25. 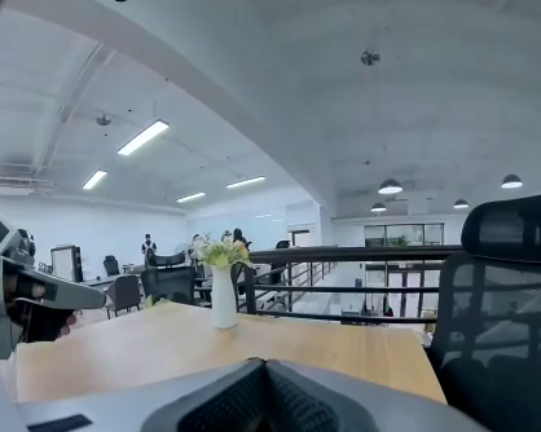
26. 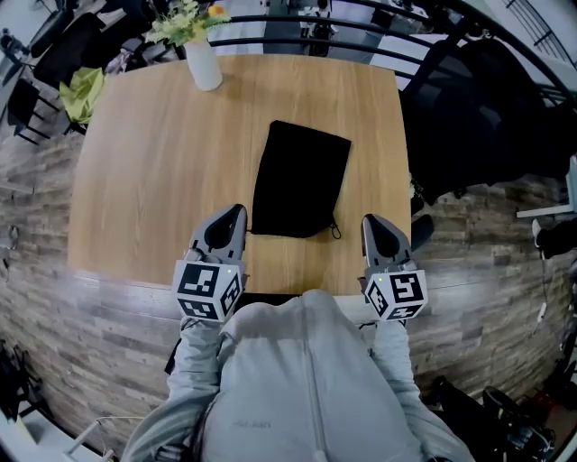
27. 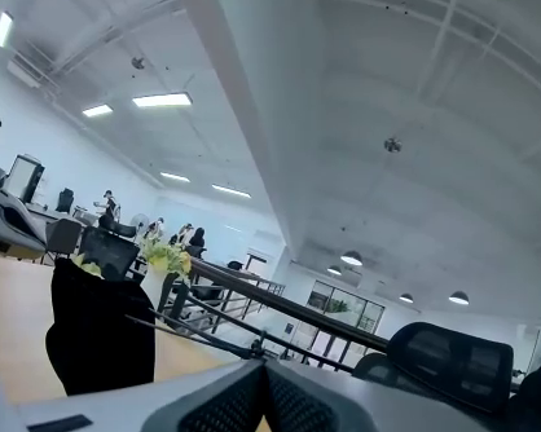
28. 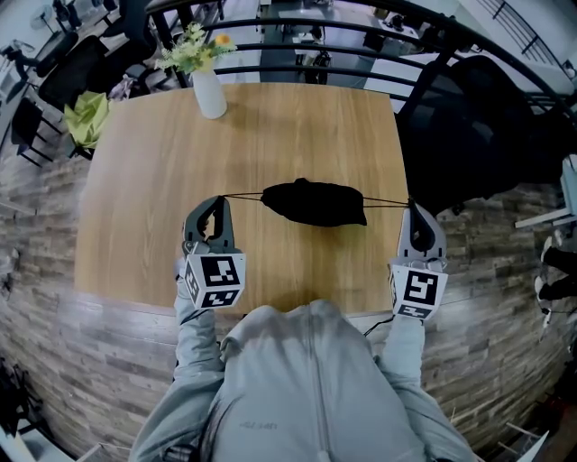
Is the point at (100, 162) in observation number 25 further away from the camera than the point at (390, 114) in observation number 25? Yes
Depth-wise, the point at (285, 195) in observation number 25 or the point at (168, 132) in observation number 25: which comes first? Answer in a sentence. It's the point at (168, 132) in observation number 25.
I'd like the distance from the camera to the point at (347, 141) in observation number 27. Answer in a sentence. The camera is 2.88 m from the point at (347, 141) in observation number 27.
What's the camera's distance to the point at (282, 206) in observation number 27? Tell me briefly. 3.05 m from the camera.
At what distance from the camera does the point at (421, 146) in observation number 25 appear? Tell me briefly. Maybe 3.63 m.
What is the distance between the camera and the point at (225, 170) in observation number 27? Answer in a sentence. Its depth is about 4.60 m.
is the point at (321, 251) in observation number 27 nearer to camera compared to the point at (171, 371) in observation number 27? No
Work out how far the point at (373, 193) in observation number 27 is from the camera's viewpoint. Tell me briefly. Roughly 3.47 m.
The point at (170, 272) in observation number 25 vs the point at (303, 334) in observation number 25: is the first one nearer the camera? No
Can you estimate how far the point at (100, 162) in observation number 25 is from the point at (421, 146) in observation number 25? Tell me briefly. 6.90 m
